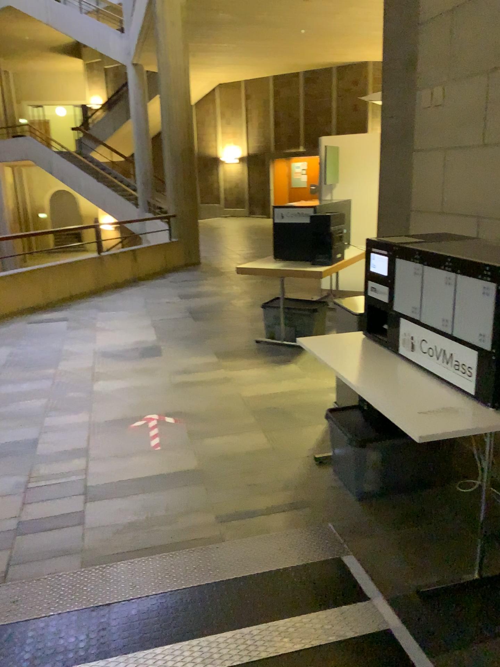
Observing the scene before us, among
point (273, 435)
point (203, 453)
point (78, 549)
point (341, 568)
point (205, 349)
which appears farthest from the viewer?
point (205, 349)

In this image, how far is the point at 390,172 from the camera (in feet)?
12.7

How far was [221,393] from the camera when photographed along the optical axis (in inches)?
159

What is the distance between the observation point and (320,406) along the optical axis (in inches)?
151

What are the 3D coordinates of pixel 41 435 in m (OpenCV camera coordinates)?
(-1.30, 0.69, 3.49)

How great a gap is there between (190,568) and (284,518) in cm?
53

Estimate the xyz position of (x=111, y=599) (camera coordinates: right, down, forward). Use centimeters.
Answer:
(-52, 103, 209)

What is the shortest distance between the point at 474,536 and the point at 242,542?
999 millimetres

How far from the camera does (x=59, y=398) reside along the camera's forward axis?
404 cm

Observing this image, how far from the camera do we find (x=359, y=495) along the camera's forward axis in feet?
8.95

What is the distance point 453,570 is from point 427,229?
2.30 meters

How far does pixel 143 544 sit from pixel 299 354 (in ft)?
8.52

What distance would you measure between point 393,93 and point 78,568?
3.40m

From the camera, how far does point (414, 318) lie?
94.1 inches

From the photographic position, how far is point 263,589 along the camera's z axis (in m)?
2.10

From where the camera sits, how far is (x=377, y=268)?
2695 mm

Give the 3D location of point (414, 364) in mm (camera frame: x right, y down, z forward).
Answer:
(720, 168, 2418)

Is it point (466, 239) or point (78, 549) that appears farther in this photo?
point (466, 239)

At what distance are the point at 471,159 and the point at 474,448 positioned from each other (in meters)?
1.67

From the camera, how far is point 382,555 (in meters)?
2.29

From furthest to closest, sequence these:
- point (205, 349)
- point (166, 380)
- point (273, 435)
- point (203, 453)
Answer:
point (205, 349), point (166, 380), point (273, 435), point (203, 453)

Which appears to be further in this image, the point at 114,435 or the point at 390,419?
the point at 114,435

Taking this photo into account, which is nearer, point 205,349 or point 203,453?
point 203,453
